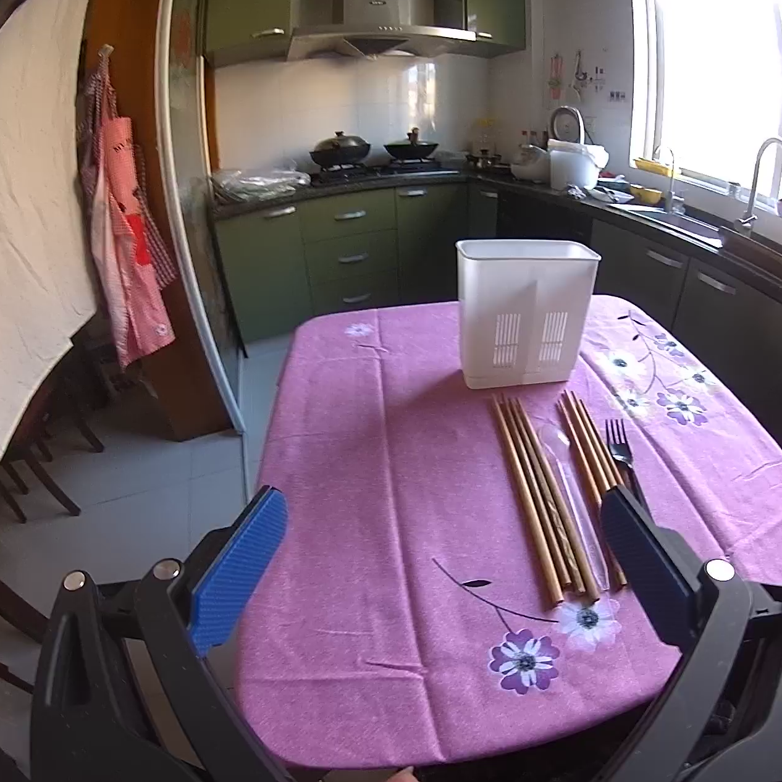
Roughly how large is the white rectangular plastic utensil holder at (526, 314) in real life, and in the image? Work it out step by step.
Actual size ≈ 16.6 cm
Edge pixels: (527, 239), (532, 384)
Apparent size = √((532 − 527)² + (384 − 239)²) = 145 px
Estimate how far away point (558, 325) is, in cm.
39.3
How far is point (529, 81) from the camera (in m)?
1.659
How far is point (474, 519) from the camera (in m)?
0.297
